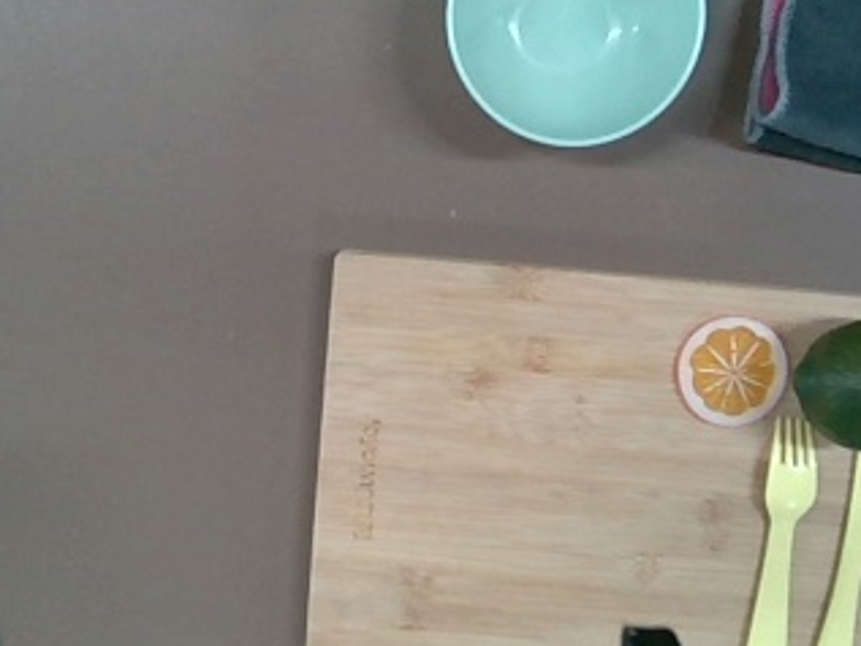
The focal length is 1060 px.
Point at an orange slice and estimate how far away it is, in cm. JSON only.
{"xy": [729, 373], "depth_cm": 54.6}
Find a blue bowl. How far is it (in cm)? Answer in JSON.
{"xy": [574, 14], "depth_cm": 52.8}
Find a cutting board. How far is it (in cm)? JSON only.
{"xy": [525, 495], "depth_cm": 56.4}
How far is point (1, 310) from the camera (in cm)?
57.7
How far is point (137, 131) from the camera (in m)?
0.561
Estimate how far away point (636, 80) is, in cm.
51.2
